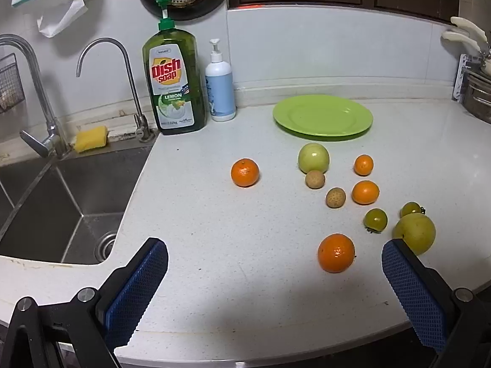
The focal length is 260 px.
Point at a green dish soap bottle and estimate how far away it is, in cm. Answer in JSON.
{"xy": [173, 78], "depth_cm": 46.5}
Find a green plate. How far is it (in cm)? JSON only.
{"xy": [307, 115], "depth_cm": 58.3}
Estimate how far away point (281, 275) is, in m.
0.260
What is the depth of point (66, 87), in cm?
52.4
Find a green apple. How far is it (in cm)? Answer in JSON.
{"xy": [314, 156], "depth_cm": 38.3}
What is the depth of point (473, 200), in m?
0.330
